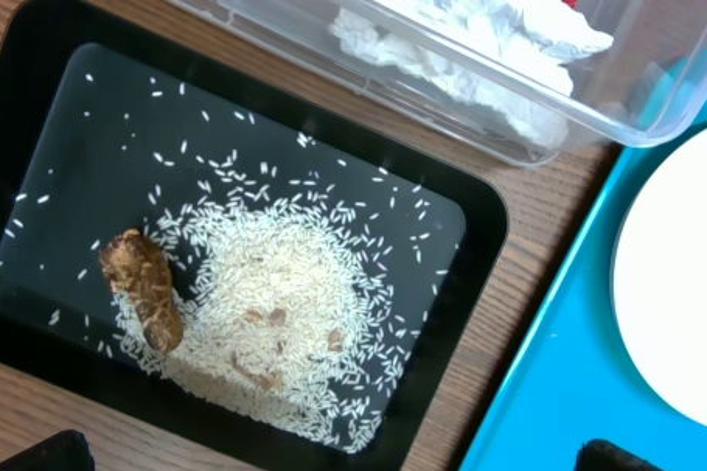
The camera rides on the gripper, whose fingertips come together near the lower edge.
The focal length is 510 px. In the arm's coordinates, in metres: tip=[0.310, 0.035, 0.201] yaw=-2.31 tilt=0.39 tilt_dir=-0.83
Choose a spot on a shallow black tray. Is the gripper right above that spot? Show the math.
Shallow black tray: at (56, 25)
Spot straight below the gripper: (319, 315)
Gap right in the picture ≈ -0.138 m
Gap up in the picture ≈ 0.153 m
Picture right, in the arm's axes = (cos(yaw), sin(yaw)) = (cos(-2.31), sin(-2.31)) = (-0.674, -0.739)
Picture up, in the arm's axes = (-sin(yaw), cos(yaw)) = (0.739, -0.674)
Move = gap right × picture right + gap up × picture up = -0.138 × (-0.674, -0.739) + 0.153 × (0.739, -0.674) = (0.206, -0.001) m
New position = tip + move = (0.310, 0.035) + (0.206, -0.001) = (0.516, 0.034) m
Length of the move = √(0.206² + (-0.001)²) = 0.206 m
Lined up (within 0.02 m)? 0.206 ≥ 0.02, so no
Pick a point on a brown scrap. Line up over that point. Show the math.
Brown scrap: at (132, 258)
Spot straight below the gripper: (319, 315)
Gap right in the picture ≈ -0.100 m
Gap up in the picture ≈ 0.032 m
Picture right, in the arm's axes = (cos(yaw), sin(yaw)) = (cos(-2.31), sin(-2.31)) = (-0.674, -0.739)
Picture up, in the arm's axes = (-sin(yaw), cos(yaw)) = (0.739, -0.674)
Move = gap right × picture right + gap up × picture up = -0.100 × (-0.674, -0.739) + 0.032 × (0.739, -0.674) = (0.091, 0.052) m
New position = tip + move = (0.310, 0.035) + (0.091, 0.052) = (0.401, 0.087) m
Length of the move = √(0.091² + 0.052²) = 0.105 m
Lined up already (within 0.02 m)? 0.105 ≥ 0.02, so no
